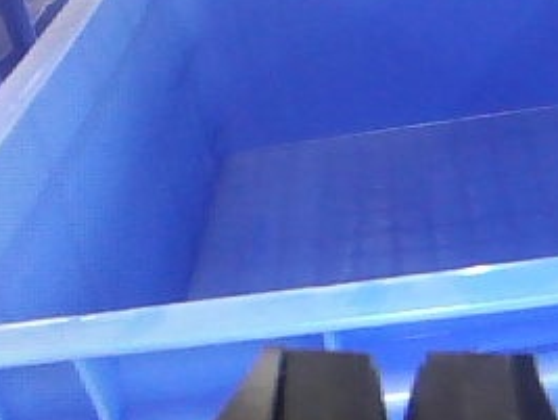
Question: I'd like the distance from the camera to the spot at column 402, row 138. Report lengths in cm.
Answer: Approximately 62.5 centimetres

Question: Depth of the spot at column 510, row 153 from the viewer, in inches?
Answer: Approximately 23.0 inches

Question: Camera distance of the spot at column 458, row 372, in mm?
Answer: Approximately 108 millimetres

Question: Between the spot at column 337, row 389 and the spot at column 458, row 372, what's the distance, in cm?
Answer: Approximately 1.3 centimetres

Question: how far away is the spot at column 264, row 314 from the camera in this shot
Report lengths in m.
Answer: Approximately 0.225 metres

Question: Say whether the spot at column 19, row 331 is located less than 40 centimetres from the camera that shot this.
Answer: Yes

